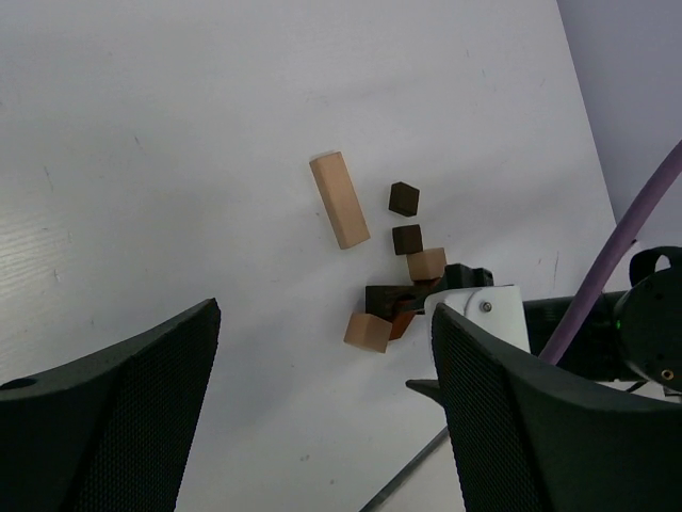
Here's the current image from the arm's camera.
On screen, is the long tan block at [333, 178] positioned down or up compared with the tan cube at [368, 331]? up
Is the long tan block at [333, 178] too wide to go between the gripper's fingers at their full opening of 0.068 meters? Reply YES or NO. NO
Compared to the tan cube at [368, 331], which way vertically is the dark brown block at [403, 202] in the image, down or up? up
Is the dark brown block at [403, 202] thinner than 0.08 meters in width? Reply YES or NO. YES
